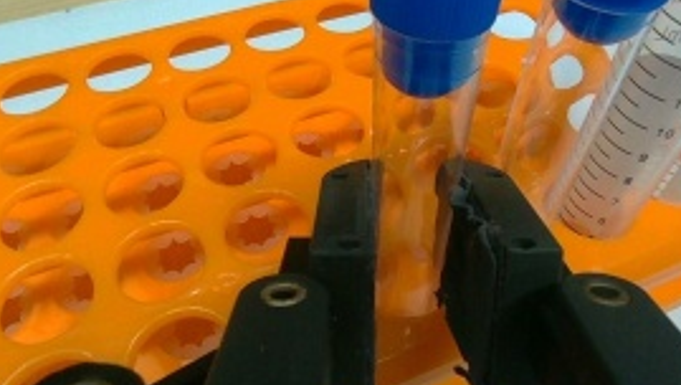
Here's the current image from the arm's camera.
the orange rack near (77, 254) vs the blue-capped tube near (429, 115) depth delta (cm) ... 5.4
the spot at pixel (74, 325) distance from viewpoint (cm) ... 10.7
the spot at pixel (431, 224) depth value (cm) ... 7.8
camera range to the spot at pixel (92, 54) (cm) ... 15.9
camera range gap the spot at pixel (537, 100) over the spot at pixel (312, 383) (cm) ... 2.8
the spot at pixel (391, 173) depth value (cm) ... 7.2
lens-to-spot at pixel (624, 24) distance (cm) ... 6.0
